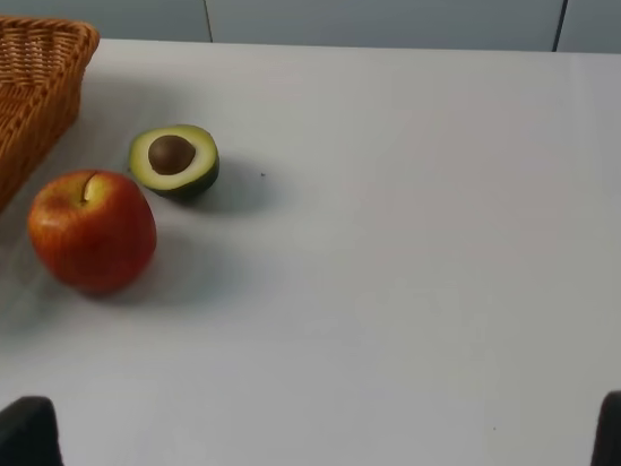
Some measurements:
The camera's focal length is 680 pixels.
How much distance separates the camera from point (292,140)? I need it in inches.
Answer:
It's about 22.4 in away.
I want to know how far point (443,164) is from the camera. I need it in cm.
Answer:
54.0 cm, roughly.
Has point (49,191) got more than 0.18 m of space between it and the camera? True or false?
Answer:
true
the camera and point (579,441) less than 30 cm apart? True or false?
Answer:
false
